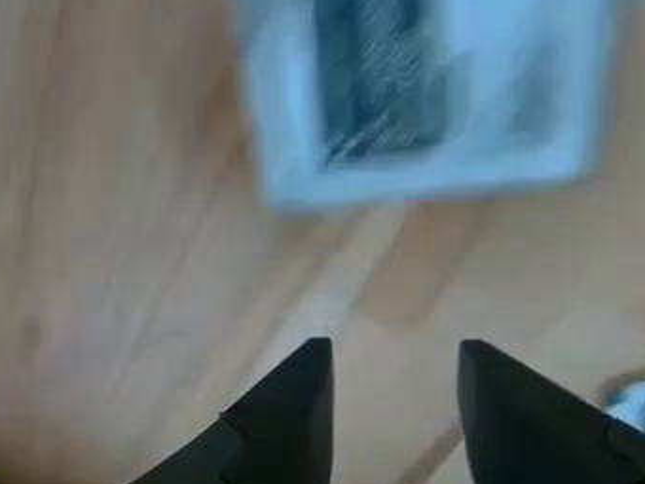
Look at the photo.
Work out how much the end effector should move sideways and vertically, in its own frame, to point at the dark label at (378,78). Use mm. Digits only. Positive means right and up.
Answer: [-5, 50]
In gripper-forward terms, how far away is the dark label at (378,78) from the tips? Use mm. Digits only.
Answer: 8
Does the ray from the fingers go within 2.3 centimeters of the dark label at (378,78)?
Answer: No
